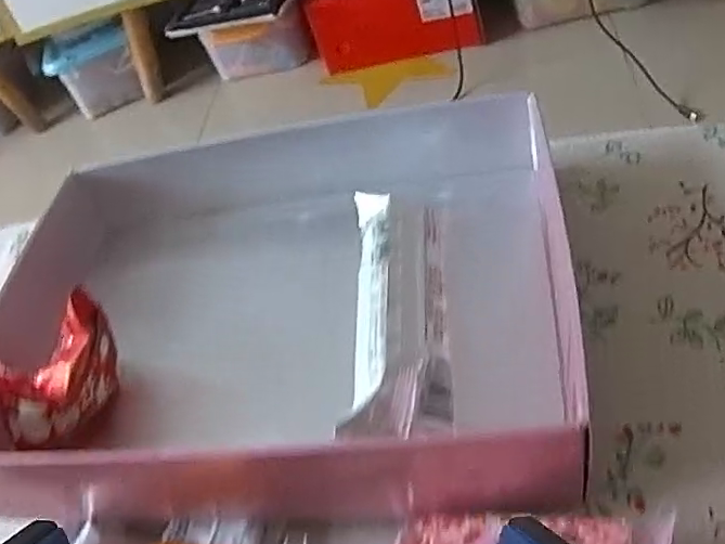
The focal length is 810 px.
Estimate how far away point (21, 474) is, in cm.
29.1
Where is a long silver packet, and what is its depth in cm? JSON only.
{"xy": [399, 327], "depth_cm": 29.6}
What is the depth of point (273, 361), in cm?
35.3
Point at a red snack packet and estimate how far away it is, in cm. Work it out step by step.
Position in the image: (60, 376)
Endpoints: (8, 432), (111, 331)
Span in the image = sqrt((111 - 8)^2 + (432 - 331)^2) = 144 px
True span ≈ 6.2 cm
Distance from the camera = focal length * true span / span in the image = 810 * 6.2 / 144 = 34.9 cm
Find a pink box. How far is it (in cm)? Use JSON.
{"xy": [263, 463], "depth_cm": 25.9}
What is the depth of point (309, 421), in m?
0.325
